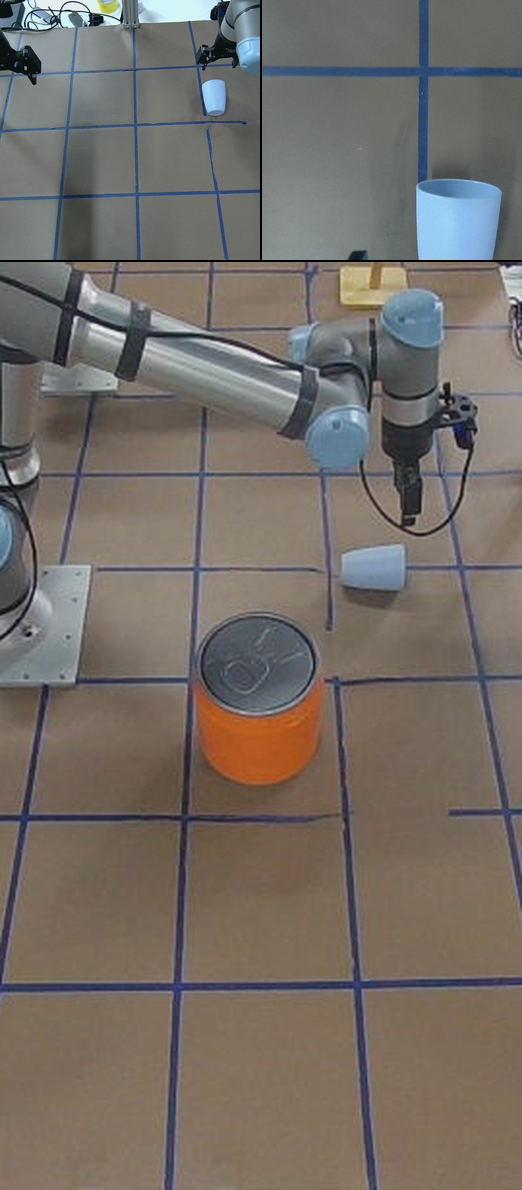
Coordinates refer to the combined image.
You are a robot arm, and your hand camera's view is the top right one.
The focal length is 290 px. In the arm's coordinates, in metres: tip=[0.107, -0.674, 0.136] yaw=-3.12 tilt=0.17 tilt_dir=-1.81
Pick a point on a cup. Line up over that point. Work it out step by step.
Cup: pixel (457, 247)
Spot straight below the gripper: (444, 226)
Offset right in the picture ~ 0.011 m
Offset up in the picture ~ -0.017 m
Picture right, in the arm's axes = (cos(yaw), sin(yaw)) = (cos(-3.12), sin(-3.12)) = (-1.000, -0.022)
Picture up, in the arm's axes = (-sin(yaw), cos(yaw)) = (0.022, -1.000)
Move = offset right * picture right + offset up * picture up = 0.011 * (-1.000, -0.022) + (-0.017) * (0.022, -1.000) = (-0.011, 0.017) m
Target = tip + move = (0.107, -0.674) + (-0.011, 0.017) = (0.096, -0.657) m
Distance to move = sqrt((-0.011)**2 + 0.017**2) = 0.02025 m
Lined up already (within 0.02 m)? 0.02025 >= 0.02, so no
